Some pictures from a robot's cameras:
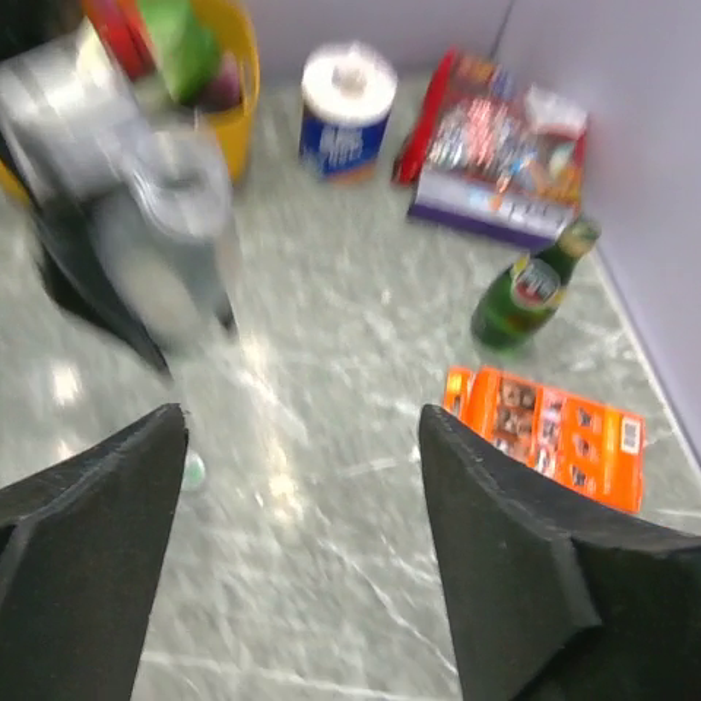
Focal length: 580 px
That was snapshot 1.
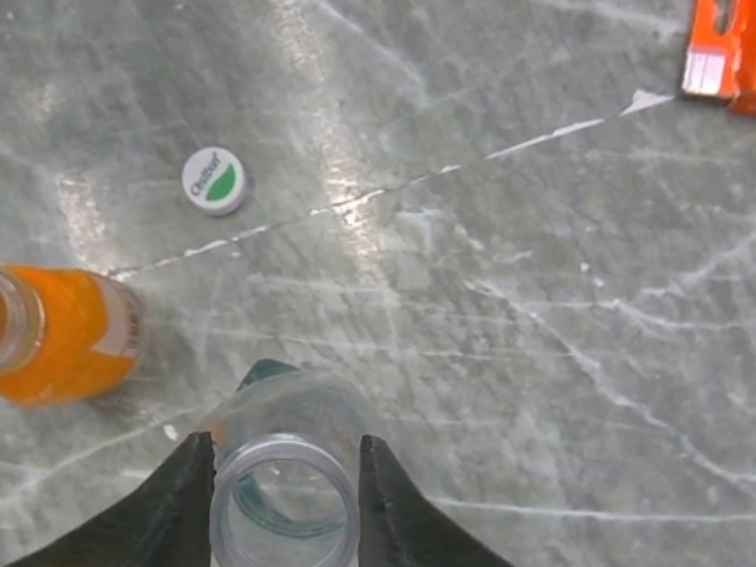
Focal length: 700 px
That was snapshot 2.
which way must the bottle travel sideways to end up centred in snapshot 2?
Right
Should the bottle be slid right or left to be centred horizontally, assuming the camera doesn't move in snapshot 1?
Left
